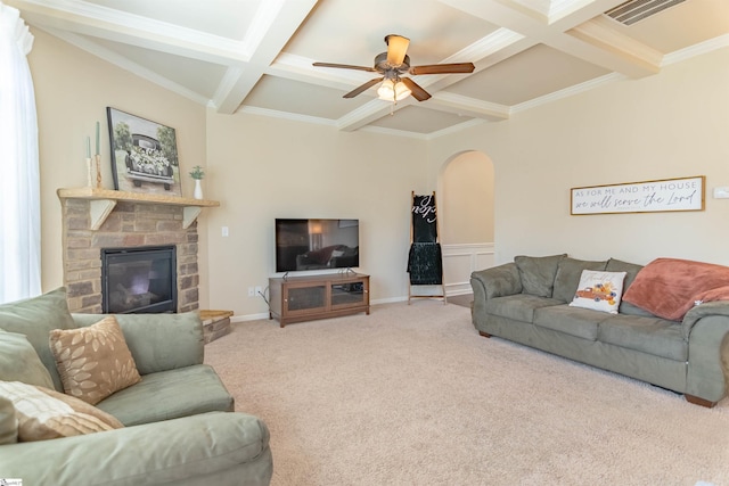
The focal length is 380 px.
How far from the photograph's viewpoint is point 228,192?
4594 mm

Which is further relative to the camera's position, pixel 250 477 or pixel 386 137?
pixel 386 137

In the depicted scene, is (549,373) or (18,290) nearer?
(18,290)

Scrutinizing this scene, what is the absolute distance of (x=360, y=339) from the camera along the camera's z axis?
397cm

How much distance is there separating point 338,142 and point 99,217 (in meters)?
3.13

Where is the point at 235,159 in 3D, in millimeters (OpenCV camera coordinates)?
(-1571, -1011, 4621)

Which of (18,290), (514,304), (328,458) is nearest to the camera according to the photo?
(328,458)

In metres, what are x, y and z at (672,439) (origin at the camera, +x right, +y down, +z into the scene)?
(1.68, 1.07, 2.07)

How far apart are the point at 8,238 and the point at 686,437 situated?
4085 millimetres

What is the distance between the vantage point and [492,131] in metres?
5.03

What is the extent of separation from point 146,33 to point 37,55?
73cm

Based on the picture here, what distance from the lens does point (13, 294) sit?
7.67 feet

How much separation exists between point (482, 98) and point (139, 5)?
3373 mm

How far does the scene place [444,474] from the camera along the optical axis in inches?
70.6

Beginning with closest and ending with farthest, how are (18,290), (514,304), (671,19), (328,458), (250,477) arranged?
(250,477)
(328,458)
(18,290)
(671,19)
(514,304)

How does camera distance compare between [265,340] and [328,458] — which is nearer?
[328,458]

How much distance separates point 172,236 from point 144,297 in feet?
2.25

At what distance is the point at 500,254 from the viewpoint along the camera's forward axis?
504cm

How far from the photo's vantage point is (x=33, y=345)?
1.56 meters

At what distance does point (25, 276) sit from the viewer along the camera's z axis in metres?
2.41

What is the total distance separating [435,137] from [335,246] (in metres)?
2.42

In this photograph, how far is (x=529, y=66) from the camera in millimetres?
3521

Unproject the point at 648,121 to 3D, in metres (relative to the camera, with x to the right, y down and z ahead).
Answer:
(2.67, -1.15, 3.57)
